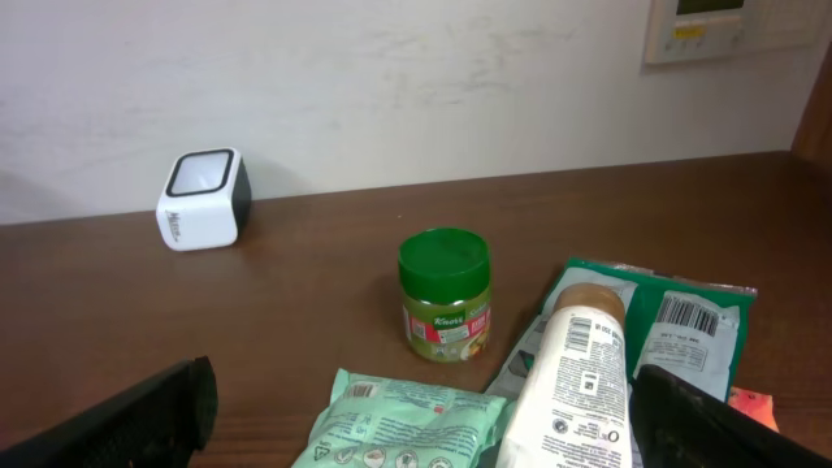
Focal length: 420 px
Let me know whether the green-lidded jar at (443, 255) exceeds 7.6 cm in width. True or false?
False

Give me the range from the camera to the barcode at (683, 312). Report lengths in cm.
29.9 cm

what length is the green-lidded jar at (443, 255)
Report lengths in cm.
9.9 cm

